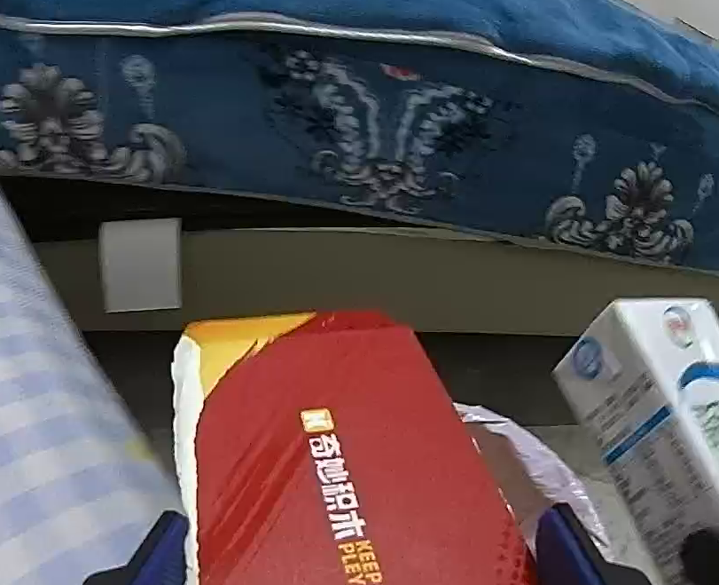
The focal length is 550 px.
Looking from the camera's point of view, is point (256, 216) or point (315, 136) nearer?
point (315, 136)

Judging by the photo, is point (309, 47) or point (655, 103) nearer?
point (309, 47)

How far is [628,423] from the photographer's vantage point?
0.15 metres

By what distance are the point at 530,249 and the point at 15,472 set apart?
1.901 ft

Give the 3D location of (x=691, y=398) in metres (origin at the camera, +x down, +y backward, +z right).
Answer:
(0.030, -0.150, 0.106)

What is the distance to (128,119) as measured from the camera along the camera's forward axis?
1.380ft

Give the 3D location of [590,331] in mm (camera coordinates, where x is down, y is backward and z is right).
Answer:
(11, -172, 78)

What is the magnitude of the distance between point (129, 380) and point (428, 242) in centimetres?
44.3

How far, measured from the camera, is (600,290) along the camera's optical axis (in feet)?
2.28

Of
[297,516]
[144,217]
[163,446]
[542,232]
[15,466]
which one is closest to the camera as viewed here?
[297,516]

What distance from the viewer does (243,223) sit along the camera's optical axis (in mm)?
539

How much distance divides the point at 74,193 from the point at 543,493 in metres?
0.50

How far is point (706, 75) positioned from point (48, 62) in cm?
61.5

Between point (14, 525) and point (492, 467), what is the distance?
0.37 meters

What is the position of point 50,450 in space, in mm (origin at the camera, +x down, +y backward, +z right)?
(57, -184, -122)

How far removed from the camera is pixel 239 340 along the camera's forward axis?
6.04 inches

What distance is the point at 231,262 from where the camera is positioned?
0.56 meters

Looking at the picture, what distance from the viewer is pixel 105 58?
37.2 cm

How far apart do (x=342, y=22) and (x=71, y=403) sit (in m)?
0.34

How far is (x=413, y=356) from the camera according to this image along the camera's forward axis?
15.6cm

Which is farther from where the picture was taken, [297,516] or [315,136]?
[315,136]

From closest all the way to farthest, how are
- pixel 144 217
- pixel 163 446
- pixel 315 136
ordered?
1. pixel 315 136
2. pixel 144 217
3. pixel 163 446

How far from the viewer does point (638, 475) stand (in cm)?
14.7
